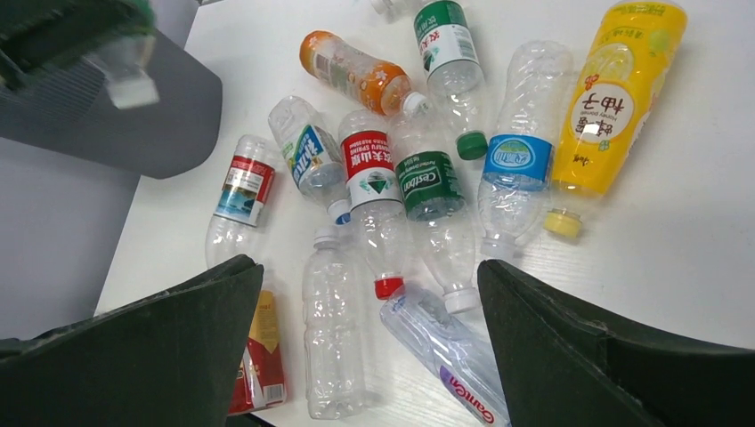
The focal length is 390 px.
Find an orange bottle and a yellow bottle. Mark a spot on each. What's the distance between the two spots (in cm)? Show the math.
Orange bottle: pixel (365, 77), depth ≈ 46.8 cm
Yellow bottle: pixel (637, 39), depth ≈ 32.4 cm
Gap across the image ≈ 23.7 cm
Depth gap = 46.8 - 32.4 = 14.4 cm
Distance = sqrt(gap across the image^2 + depth gap^2) = sqrt(23.7^2 + 14.4^2) = 27.7 cm
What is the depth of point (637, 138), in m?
0.34
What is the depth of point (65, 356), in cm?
5.5
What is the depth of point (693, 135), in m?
0.34
